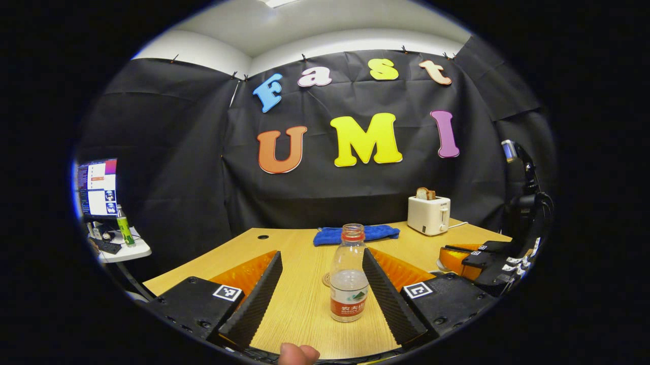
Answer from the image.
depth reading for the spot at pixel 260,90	919 mm
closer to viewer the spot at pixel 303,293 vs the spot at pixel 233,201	The spot at pixel 303,293
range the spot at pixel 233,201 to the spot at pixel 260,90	896 mm
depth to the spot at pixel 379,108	758 mm
